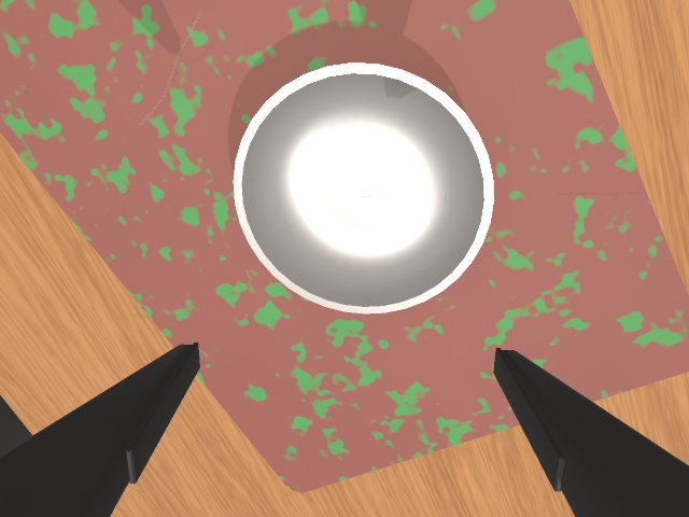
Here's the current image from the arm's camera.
- Please report the distance between the lens and the point at (x=304, y=249). (in cm) No need to be exact. Format: JSON
- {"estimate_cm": 20}
- Need depth of the bowl at (x=363, y=187) from the camera. (in cm) No need to be exact. Format: JSON
- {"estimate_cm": 19}
- Which is nearer in depth, the point at (x=509, y=474) or the point at (x=141, y=69)? Format: JSON
- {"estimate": "point at (x=141, y=69)"}
- Find the depth of the point at (x=336, y=249). (in cm) No need to be exact. Format: JSON
- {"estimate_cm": 20}
- How far away does the point at (x=543, y=343) sit from the point where this was shot, in cm? No need to be exact. Format: JSON
- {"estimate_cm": 21}
- Estimate the camera's range to the point at (x=13, y=343). (in cm) No need to be exact. Format: JSON
- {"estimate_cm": 25}
- What's the distance to the point at (x=313, y=54) from the camera position, in cm? No need to be exact. Format: JSON
- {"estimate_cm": 17}
